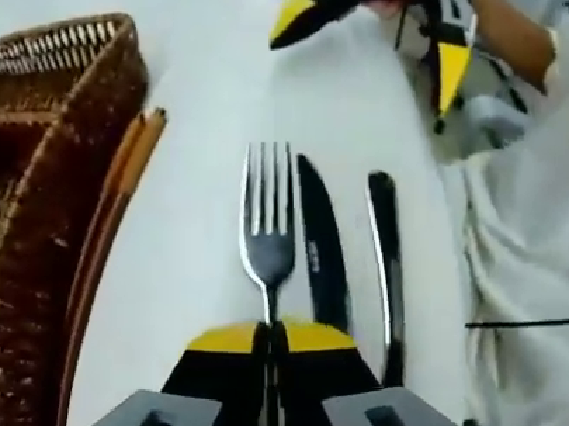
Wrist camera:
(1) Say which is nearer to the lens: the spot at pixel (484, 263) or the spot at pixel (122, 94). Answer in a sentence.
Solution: Looking at the spot at pixel (484, 263) and the spot at pixel (122, 94), the camera sits closer to the spot at pixel (122, 94).
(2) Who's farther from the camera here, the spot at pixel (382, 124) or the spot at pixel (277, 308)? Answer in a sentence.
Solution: Comparing the spot at pixel (382, 124) with the spot at pixel (277, 308), the object at greater depth is the spot at pixel (382, 124).
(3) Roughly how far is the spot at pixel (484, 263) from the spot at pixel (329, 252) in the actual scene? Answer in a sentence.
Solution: Taking depth into account, the spot at pixel (484, 263) and the spot at pixel (329, 252) are 0.240 m apart.
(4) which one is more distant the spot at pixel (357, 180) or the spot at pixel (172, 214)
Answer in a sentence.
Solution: Of the spot at pixel (357, 180) and the spot at pixel (172, 214), the camera is farther from the spot at pixel (357, 180).
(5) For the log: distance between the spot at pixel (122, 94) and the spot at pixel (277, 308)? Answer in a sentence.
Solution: The spot at pixel (277, 308) lies at a distance from the spot at pixel (122, 94) of about 0.150 m.
